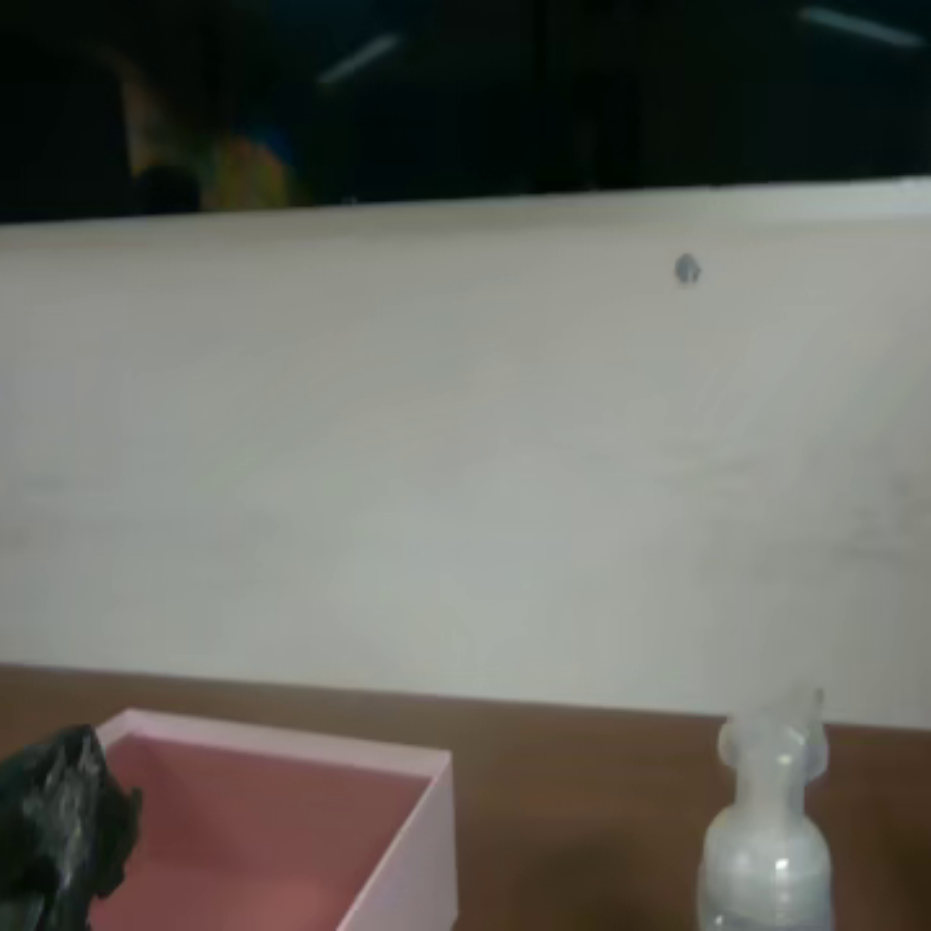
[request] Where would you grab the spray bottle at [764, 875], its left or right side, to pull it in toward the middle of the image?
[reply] left
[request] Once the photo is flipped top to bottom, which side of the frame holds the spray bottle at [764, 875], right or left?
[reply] right
